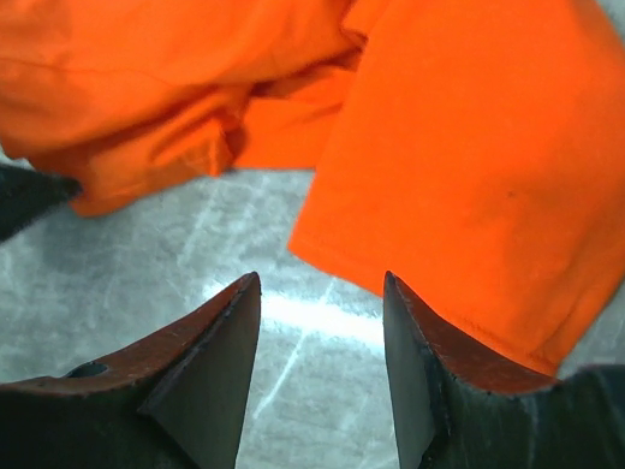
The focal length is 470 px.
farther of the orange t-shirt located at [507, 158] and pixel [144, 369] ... the orange t-shirt located at [507, 158]
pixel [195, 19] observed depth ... 27.9 centimetres
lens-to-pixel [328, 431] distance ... 30.1 centimetres
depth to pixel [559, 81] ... 21.2 centimetres
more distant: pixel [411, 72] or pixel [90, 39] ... pixel [90, 39]
